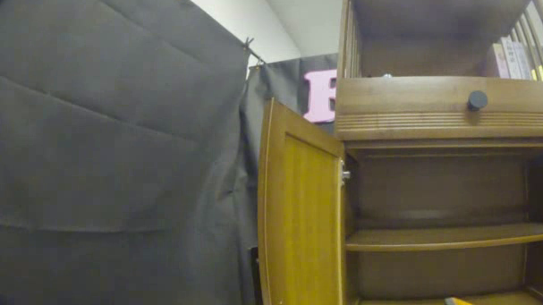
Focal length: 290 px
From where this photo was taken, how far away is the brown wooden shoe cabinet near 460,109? 0.452 m.
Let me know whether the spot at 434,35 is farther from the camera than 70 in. No.
